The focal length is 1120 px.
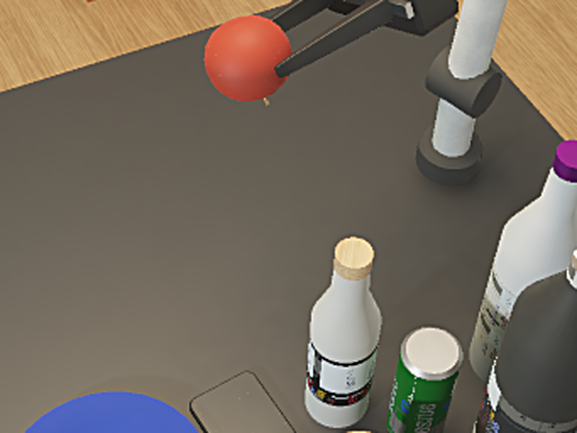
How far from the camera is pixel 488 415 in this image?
93.2 cm

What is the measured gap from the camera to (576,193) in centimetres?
87.7

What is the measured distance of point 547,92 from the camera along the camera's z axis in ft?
7.86

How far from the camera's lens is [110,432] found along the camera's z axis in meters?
1.03

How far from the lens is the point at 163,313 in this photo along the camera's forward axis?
1.12 meters

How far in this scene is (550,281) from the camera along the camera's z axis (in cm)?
81.9

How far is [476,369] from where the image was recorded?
1.08 meters

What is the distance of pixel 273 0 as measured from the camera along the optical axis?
100.48 inches
